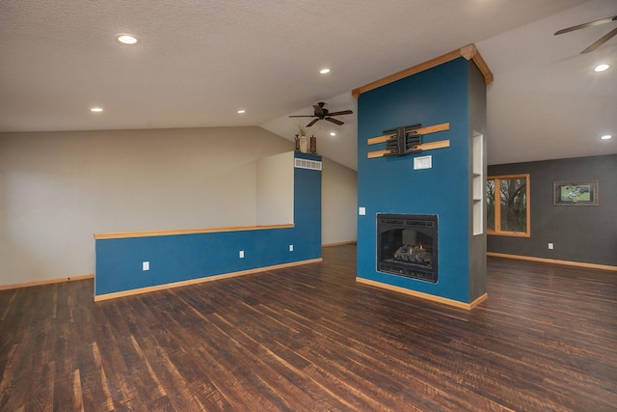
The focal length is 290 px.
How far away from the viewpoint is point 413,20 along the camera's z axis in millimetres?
2713

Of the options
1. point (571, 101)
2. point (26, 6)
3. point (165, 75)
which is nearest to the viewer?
point (26, 6)

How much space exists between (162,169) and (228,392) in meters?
5.27

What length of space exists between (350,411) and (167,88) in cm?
393

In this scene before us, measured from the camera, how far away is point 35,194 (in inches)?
194

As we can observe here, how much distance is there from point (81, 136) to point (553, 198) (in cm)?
983

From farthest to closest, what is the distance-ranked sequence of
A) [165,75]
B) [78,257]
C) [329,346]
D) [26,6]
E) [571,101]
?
[78,257] > [571,101] > [165,75] > [329,346] > [26,6]

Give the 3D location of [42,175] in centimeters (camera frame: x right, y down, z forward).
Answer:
(-464, -54, 498)

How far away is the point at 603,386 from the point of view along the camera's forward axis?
2045 mm

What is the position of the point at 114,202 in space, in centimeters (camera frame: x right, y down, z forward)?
(-380, -8, 557)

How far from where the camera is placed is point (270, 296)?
4062mm

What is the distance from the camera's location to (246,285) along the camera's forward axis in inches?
184

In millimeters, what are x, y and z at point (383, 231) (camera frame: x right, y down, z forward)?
(1171, 393, 4469)

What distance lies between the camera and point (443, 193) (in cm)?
377

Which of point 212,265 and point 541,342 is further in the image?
point 212,265

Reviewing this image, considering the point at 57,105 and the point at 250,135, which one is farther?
the point at 250,135

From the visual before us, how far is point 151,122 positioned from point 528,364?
6295 mm

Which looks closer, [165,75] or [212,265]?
[165,75]

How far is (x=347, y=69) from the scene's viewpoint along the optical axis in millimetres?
3811

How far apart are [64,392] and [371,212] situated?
399 cm

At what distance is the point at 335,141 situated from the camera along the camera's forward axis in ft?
24.3

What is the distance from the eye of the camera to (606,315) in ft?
11.0

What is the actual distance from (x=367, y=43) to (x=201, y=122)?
158 inches
